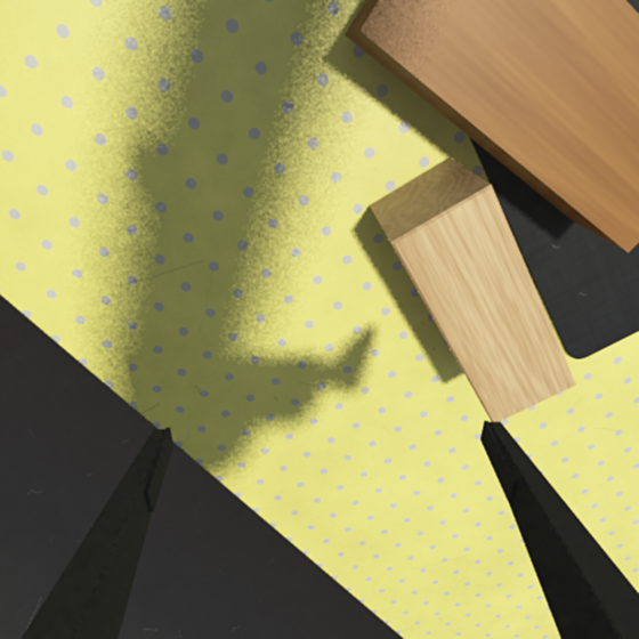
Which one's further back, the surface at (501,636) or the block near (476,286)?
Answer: surface at (501,636)
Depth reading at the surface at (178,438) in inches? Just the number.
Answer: 11.7
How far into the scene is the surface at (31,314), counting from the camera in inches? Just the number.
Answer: 10.0
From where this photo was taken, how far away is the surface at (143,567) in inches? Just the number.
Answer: 15.2
